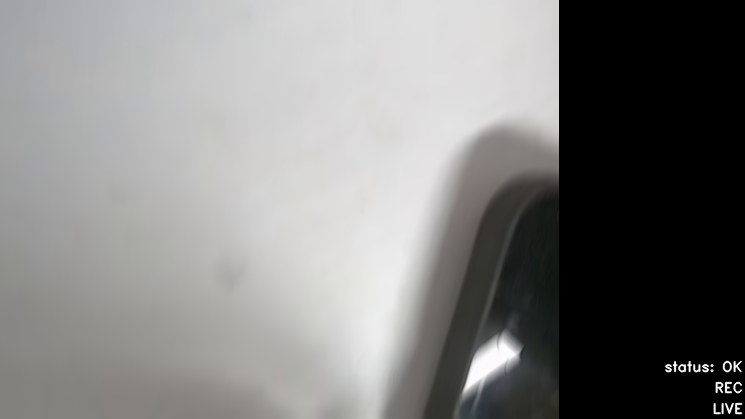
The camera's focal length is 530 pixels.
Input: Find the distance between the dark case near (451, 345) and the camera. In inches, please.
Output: 4.0
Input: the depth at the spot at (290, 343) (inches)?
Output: 3.9
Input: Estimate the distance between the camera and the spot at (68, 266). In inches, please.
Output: 3.5
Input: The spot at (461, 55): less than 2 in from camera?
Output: no
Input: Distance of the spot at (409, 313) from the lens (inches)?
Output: 4.0
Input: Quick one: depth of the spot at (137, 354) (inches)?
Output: 3.7
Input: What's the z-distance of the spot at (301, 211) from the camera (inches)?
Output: 3.7
